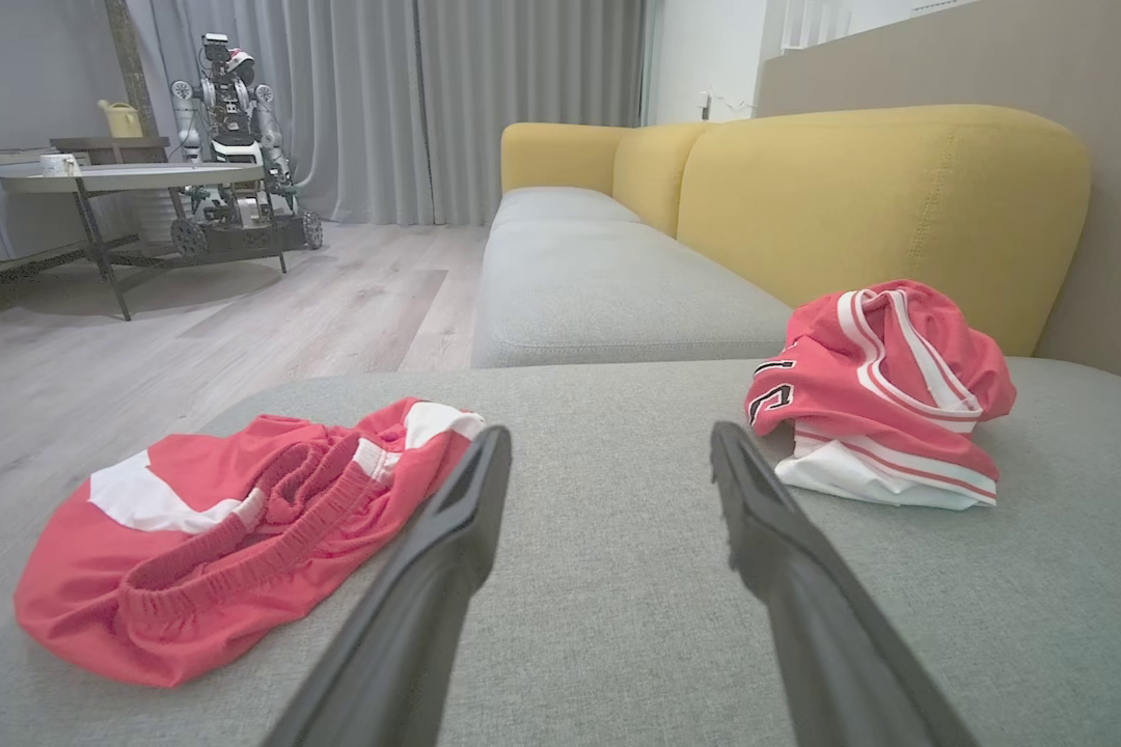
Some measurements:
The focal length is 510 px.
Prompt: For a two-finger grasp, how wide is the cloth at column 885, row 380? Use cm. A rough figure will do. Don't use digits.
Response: Eighteen centimetres.

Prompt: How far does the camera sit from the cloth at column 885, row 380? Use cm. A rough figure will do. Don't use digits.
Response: Thirty-six centimetres.

